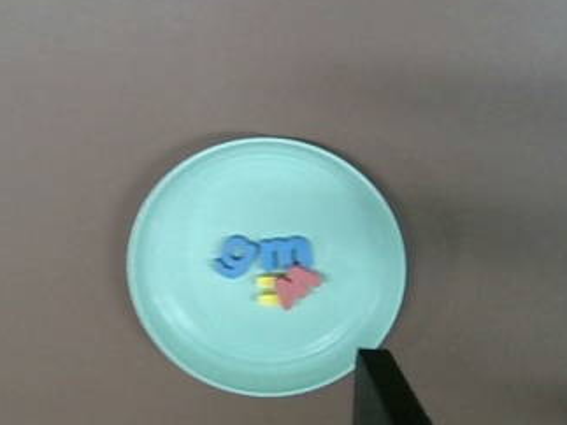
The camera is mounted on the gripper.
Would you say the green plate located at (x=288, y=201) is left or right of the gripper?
right

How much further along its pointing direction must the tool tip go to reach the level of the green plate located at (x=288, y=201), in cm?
33.9 cm

